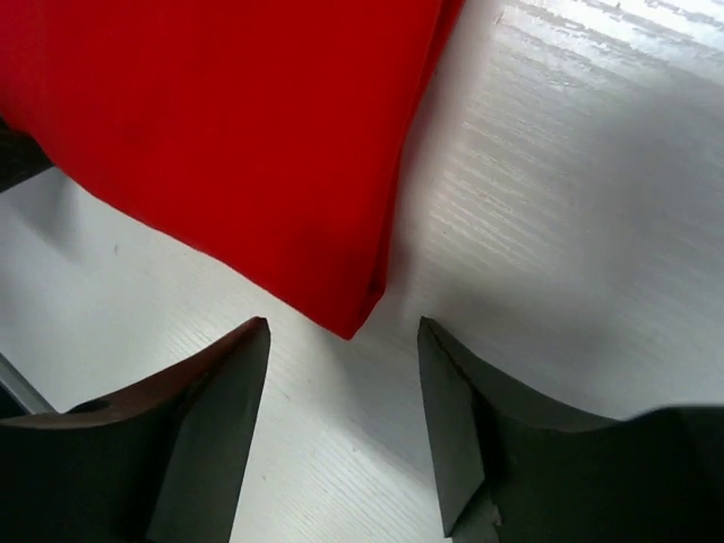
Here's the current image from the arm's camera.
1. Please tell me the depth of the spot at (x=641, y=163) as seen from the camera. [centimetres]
about 10.4 cm
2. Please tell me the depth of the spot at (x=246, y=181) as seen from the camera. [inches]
about 6.3 in
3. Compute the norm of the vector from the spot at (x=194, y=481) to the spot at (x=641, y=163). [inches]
about 4.7 in
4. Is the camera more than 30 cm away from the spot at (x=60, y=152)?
no
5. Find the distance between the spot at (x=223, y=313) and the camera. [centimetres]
about 20.5 cm
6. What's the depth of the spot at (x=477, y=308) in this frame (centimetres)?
about 13.8 cm
